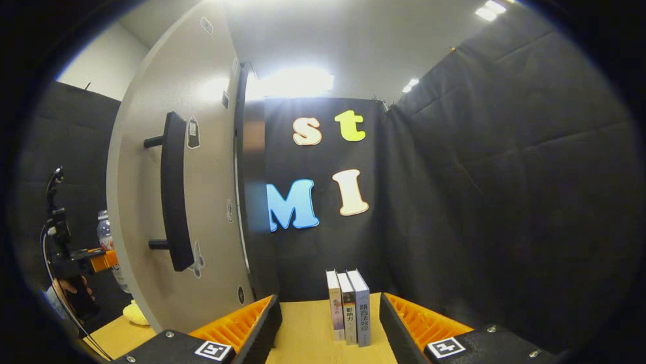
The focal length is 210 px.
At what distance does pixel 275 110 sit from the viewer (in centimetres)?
128.1

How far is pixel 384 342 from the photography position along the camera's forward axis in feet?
1.256

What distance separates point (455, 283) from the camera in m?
0.595

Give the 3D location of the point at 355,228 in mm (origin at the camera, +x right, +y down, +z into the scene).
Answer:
(166, 262, 1019)

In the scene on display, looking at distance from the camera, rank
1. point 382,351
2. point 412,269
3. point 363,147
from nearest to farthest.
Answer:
point 382,351, point 412,269, point 363,147

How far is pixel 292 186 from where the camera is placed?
1.103m

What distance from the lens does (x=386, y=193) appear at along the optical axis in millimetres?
1063

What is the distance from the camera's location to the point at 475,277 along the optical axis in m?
0.519

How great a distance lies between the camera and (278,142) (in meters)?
1.196

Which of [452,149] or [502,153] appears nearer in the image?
[502,153]

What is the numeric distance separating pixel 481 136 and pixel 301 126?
3.218ft

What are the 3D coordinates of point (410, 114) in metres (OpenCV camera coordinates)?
(0.460, -0.421, 1.011)

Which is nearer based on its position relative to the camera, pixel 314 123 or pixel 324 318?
pixel 324 318

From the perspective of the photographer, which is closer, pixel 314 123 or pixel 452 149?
pixel 452 149

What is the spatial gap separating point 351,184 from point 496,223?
0.749m

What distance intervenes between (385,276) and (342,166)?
708mm

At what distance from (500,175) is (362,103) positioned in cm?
109.3

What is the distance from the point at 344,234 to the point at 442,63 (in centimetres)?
106.7

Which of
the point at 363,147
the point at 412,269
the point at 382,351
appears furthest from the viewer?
the point at 363,147

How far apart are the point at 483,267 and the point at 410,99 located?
3.191 feet

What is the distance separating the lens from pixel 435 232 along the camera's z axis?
30.05 inches

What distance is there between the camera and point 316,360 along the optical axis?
337mm

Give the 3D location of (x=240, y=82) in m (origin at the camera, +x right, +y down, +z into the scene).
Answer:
(-0.208, -0.291, 0.450)
